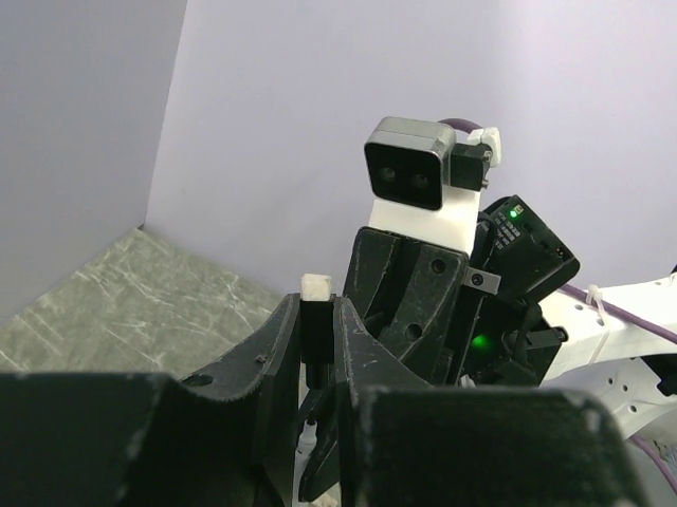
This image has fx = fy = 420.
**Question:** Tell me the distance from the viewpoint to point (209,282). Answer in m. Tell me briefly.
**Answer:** Approximately 0.767 m.

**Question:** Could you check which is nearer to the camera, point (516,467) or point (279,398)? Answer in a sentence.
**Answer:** The nearer one is point (516,467).

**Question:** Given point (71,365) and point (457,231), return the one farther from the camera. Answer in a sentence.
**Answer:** Point (71,365) is farther.

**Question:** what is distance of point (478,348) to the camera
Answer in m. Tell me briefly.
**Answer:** About 0.306 m.

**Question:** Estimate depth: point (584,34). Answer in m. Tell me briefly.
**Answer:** Looks like 0.550 m.

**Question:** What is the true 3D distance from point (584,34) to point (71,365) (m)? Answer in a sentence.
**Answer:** I'd say 0.813 m.

